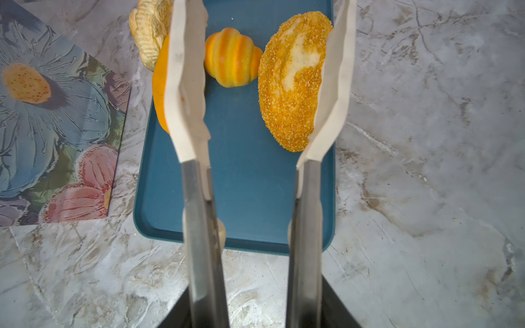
Q: Compute the left/right, up/down and forward/back components of the move to the ridged roll at (232, 56), in the hand frame.
A: You'd move 2.9 cm left, 9.4 cm up and 20.4 cm forward.
Q: Are you pointing at the blue tray at (249, 184) closely enough that the miss is under 3 cm?
A: No
Q: Where's the seeded loaf at (290, 85) relative to the claw, left or right?
A: Right, as far as I can tell.
